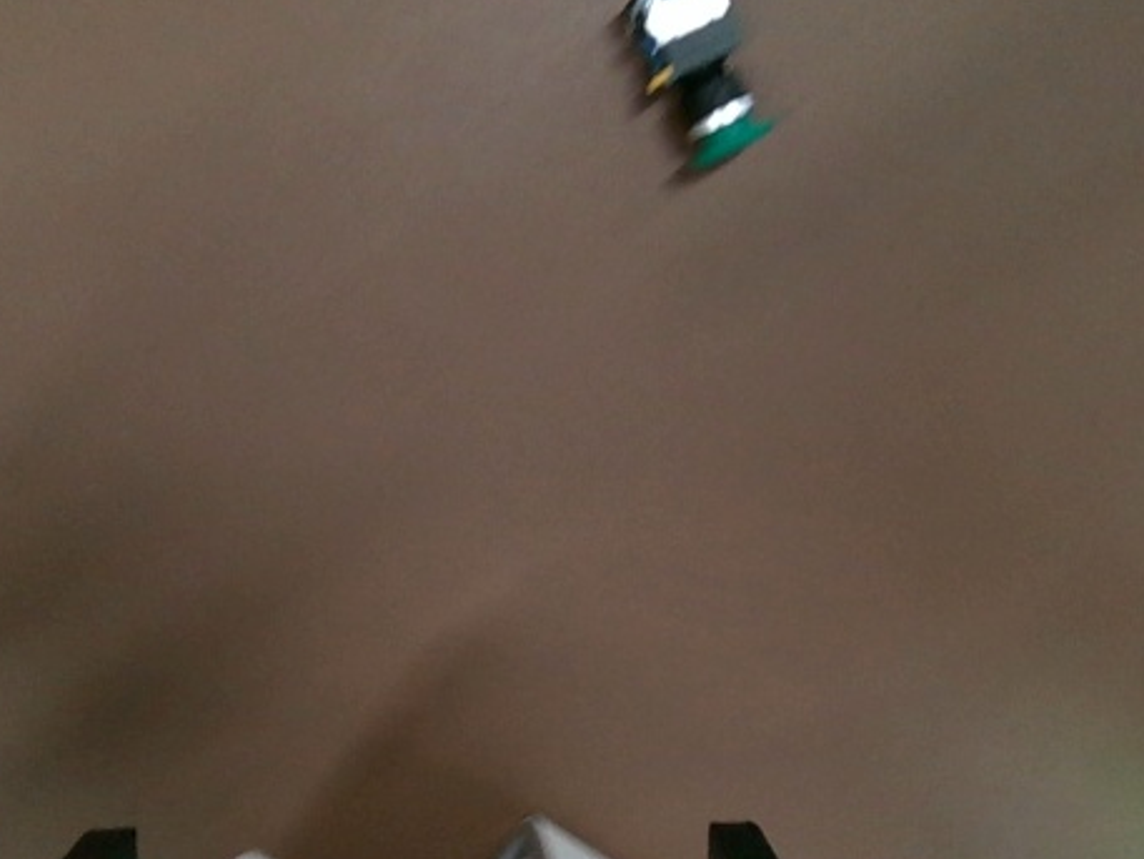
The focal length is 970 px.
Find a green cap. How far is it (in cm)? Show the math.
Location: (714, 149)
Edge pixels: (692, 160), (770, 121)
Span in pixels = √((770 - 692)² + (160 - 121)²) = 87 px
Real span ≈ 3.8 cm
Depth = focal length · real span / span in pixels = 970 · 3.8 / 87 = 42.4 cm
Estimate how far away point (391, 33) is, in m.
0.42
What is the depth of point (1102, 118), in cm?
46.4
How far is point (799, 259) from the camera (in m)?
0.46
